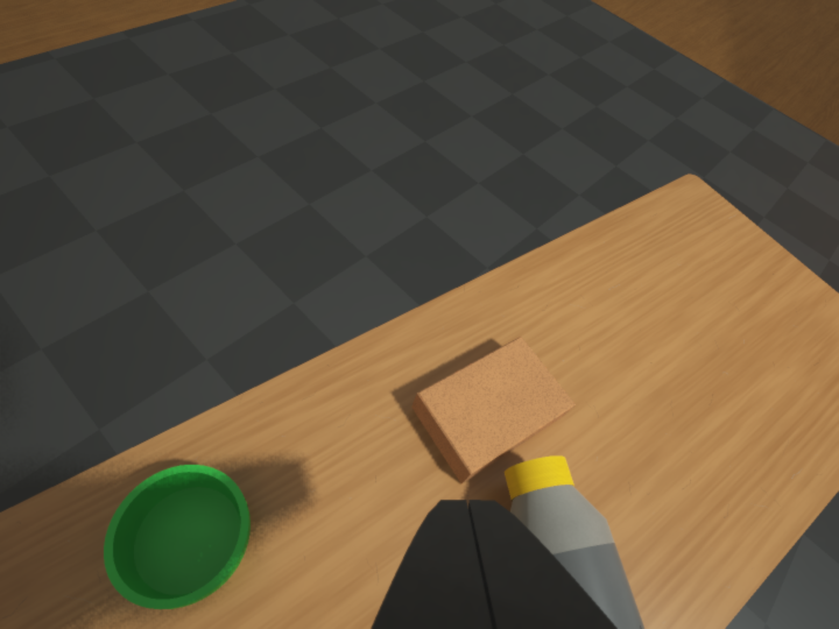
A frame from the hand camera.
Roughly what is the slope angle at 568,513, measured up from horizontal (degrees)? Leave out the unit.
29
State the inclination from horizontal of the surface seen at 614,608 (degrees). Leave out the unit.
11
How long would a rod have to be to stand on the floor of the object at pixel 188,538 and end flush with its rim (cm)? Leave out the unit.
1.7
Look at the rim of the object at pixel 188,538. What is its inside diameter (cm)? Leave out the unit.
4.8
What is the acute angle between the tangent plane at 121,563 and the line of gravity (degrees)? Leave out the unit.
5
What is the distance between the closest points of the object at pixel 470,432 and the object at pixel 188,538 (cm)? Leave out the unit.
9.3
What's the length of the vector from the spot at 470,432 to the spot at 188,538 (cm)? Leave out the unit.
13.6
